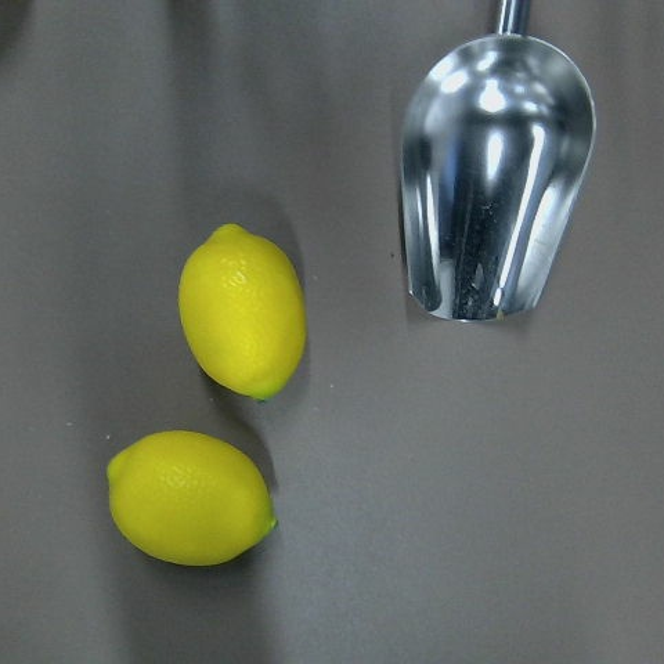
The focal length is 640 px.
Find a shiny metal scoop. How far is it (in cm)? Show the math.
Position in the image: (500, 116)
Edges: (498, 26), (498, 317)
Size in the image = 317 - 26 = 291 px
True size ≈ 15.2 cm
Distance = focal length · true size / size in the image = 640 · 15.2 / 291 = 33.4 cm
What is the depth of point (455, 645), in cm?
38.8
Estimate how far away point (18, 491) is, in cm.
38.5
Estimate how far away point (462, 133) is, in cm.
33.0
